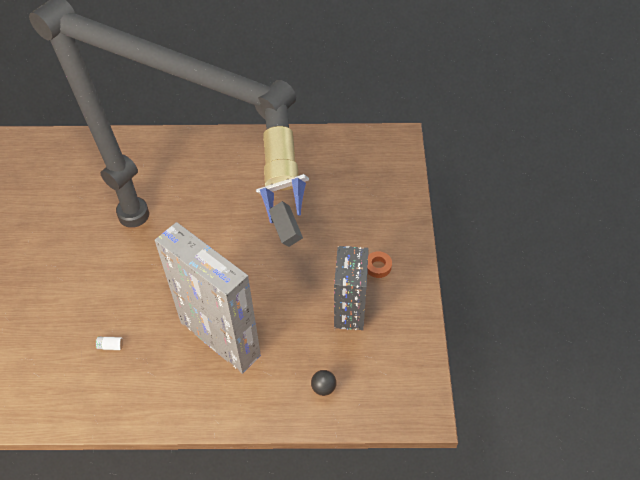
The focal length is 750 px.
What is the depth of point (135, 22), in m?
3.62
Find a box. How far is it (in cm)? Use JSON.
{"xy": [350, 287], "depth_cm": 146.8}
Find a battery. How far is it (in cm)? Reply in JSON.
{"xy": [109, 343], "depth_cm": 155.9}
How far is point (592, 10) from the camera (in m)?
3.64
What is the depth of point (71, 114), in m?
3.25
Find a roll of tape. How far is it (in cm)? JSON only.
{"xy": [382, 259], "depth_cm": 169.4}
